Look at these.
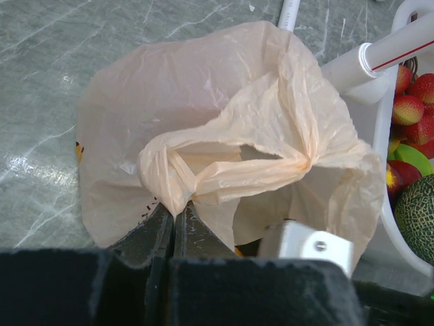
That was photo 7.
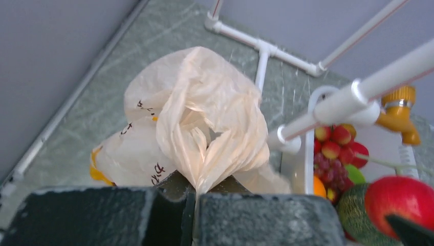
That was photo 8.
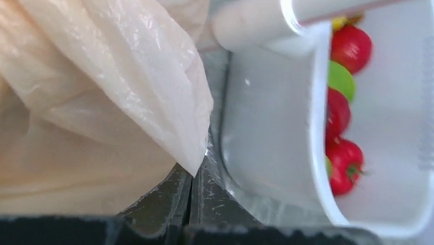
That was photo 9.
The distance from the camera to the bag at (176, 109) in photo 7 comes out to 17.4 centimeters.
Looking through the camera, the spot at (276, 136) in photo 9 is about 29.6 centimeters away.
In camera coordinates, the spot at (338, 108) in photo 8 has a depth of 26.7 centimeters.
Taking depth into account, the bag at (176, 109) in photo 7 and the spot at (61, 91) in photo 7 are 20.5 centimeters apart.
